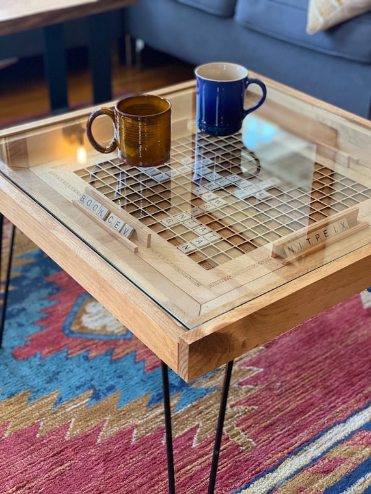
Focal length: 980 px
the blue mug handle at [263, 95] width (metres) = 0.03
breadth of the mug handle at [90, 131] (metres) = 0.04
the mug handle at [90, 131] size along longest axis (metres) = 0.06
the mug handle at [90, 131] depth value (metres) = 1.43
